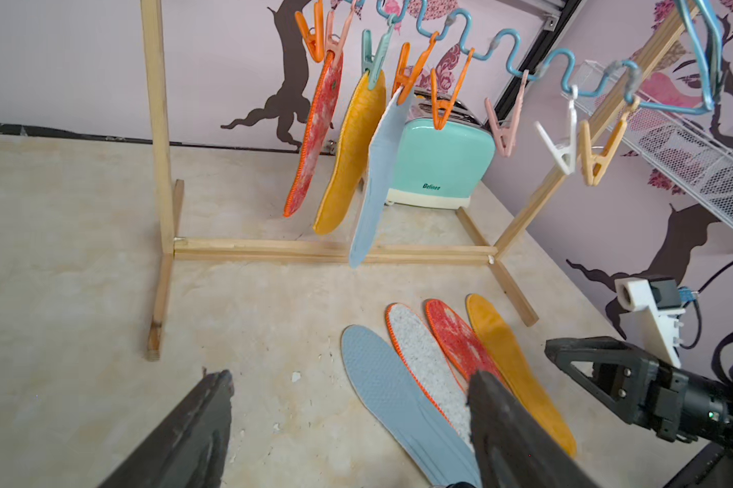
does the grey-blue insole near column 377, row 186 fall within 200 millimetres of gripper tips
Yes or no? No.
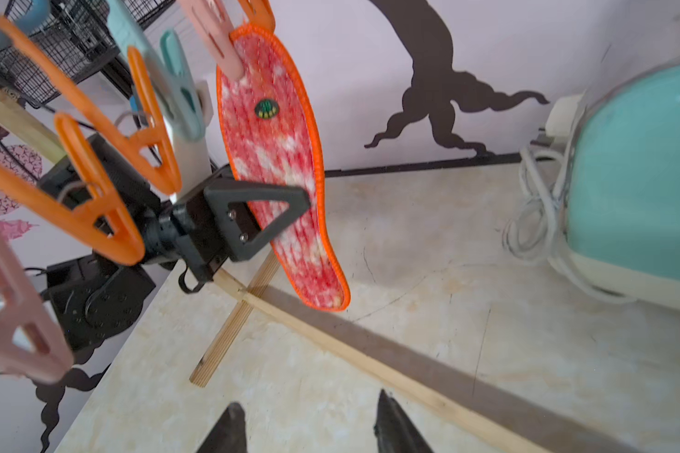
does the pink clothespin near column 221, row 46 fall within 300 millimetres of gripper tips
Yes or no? Yes.
